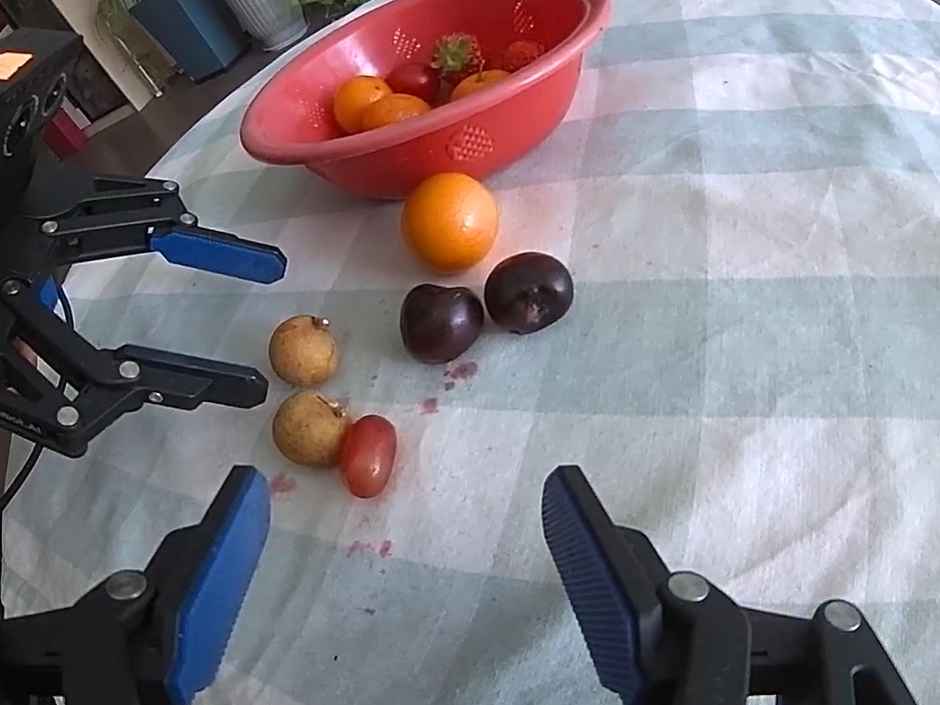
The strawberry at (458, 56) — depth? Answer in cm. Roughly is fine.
Approximately 29 cm.
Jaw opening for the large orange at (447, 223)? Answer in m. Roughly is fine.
Approximately 0.04 m.
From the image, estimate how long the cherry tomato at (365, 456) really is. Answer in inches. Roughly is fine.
Approximately 1 in.
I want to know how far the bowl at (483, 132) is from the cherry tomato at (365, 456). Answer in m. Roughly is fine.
Approximately 0.13 m.
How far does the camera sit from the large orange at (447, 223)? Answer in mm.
Approximately 205 mm.
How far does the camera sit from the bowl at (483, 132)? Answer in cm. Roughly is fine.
Approximately 21 cm.
